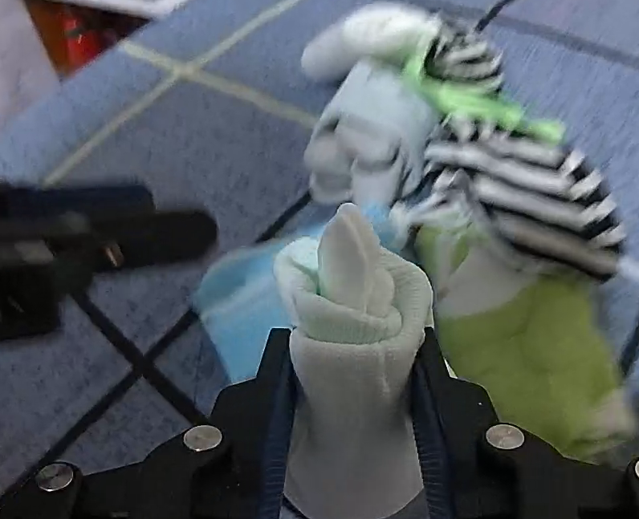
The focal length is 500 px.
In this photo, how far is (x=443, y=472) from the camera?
7.7 cm

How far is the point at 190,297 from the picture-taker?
8.56 inches

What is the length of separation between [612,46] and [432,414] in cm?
31.7

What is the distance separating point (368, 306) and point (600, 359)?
0.282 ft

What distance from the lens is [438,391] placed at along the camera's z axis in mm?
95

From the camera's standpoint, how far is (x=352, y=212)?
0.389ft

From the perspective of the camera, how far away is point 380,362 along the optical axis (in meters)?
0.102

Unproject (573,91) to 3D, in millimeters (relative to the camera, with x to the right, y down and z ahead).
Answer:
(153, -99, 257)

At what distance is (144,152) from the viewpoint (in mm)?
287

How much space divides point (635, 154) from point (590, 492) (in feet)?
0.721

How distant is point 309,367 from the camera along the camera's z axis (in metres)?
0.106

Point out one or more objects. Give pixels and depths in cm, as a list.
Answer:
- green cloth (517,351): 15.1 cm
- blue face mask (239,313): 17.6 cm
- blue checked bed cover (189,119): 29.8 cm
- rolled pale sock (356,368): 10.2 cm

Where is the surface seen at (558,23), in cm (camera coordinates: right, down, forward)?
(17.6, -17.2, 30.3)

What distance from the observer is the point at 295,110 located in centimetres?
28.5

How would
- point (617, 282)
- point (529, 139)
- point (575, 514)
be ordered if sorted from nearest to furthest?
point (575, 514)
point (529, 139)
point (617, 282)

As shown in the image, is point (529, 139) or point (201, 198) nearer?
point (529, 139)

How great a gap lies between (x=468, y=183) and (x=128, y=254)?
11.4 centimetres

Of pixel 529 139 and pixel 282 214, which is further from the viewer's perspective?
pixel 282 214
